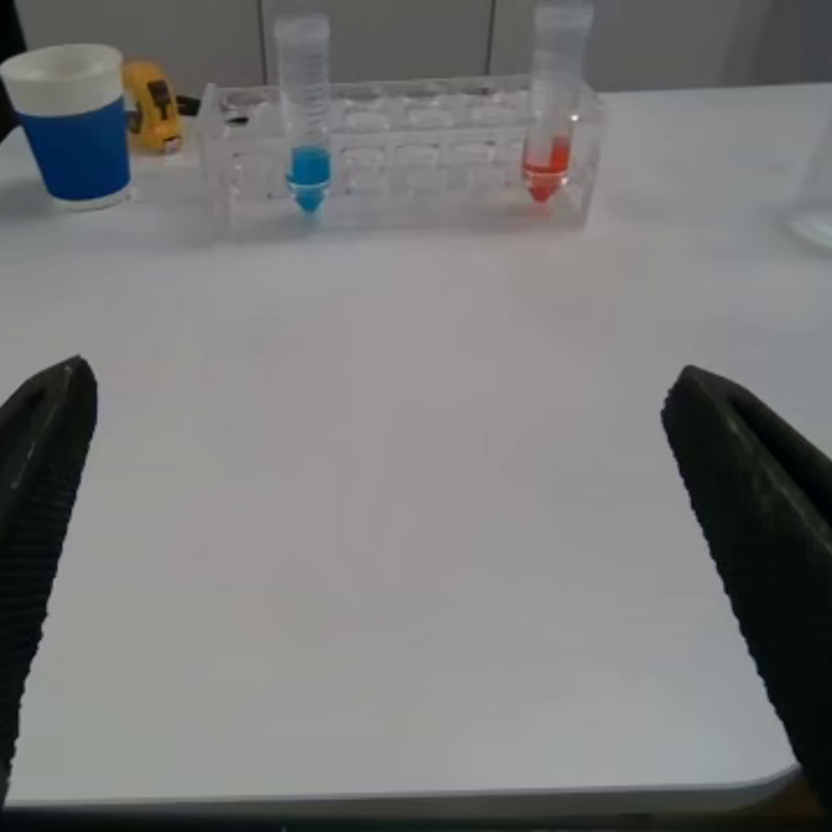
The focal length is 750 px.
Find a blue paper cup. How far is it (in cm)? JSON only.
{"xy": [63, 79], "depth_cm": 45.2}
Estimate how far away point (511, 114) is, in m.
0.444
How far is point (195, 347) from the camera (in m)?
0.390
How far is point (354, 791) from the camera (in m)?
0.218
